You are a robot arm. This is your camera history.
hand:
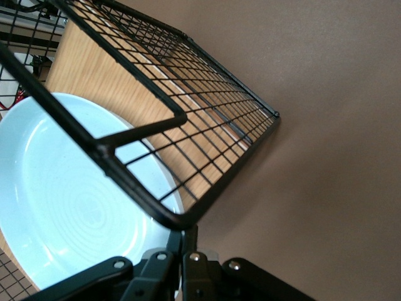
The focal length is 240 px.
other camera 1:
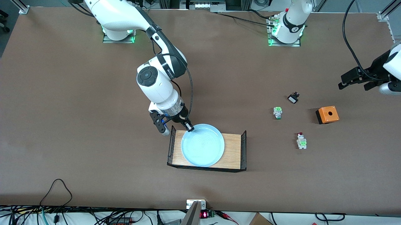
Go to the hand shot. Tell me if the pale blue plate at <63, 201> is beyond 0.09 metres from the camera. Yes.
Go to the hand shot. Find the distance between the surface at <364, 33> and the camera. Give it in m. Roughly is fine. About 0.23 metres.
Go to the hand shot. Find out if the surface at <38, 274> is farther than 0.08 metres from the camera Yes.
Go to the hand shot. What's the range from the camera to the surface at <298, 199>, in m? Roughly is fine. About 0.30 metres.
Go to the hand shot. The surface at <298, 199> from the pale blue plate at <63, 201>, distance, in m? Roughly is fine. About 0.25 metres.
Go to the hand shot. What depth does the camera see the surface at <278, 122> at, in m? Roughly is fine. About 0.27 metres.
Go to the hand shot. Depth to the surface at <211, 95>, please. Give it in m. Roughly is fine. About 0.17 metres.
